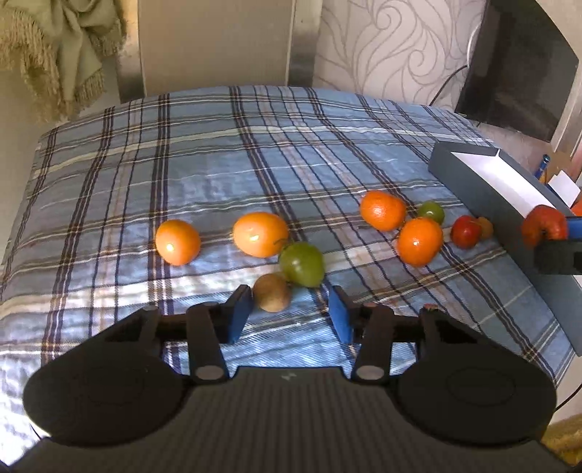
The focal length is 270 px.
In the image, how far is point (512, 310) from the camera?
16.2 cm

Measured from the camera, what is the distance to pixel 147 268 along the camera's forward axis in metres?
0.176

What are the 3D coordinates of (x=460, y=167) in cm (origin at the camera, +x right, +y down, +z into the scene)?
(19.7, -7.1, 26.7)

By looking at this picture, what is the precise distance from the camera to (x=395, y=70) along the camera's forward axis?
1.918 ft

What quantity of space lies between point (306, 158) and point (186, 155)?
0.136 meters

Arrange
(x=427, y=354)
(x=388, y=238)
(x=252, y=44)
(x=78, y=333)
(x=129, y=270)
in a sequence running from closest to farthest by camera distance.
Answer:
(x=427, y=354)
(x=78, y=333)
(x=129, y=270)
(x=388, y=238)
(x=252, y=44)

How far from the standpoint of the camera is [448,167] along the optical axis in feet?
0.933

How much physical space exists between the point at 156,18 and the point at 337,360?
555 millimetres

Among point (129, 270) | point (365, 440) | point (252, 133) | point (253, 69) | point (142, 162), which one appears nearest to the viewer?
point (365, 440)

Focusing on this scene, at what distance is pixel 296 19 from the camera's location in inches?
15.75

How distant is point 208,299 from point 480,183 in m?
0.286

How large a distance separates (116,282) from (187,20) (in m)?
0.458

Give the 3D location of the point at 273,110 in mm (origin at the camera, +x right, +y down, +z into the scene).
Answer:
(-25, -175, 376)

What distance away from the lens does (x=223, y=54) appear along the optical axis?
42.6 centimetres

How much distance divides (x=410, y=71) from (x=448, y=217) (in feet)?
1.817

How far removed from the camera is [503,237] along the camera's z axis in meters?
0.219

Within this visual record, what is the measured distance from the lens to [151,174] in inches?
9.99

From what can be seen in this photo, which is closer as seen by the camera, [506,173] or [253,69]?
[506,173]

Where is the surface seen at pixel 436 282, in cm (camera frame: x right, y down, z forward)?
(11.4, 4.2, 18.8)

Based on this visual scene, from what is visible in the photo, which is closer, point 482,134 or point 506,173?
point 506,173

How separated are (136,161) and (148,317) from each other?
0.249m

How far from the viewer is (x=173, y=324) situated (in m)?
0.085
